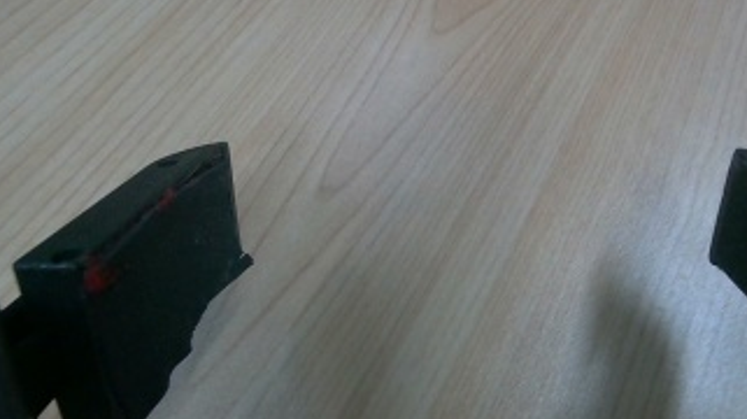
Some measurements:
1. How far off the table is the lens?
115 mm.
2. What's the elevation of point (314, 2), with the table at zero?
0 mm.
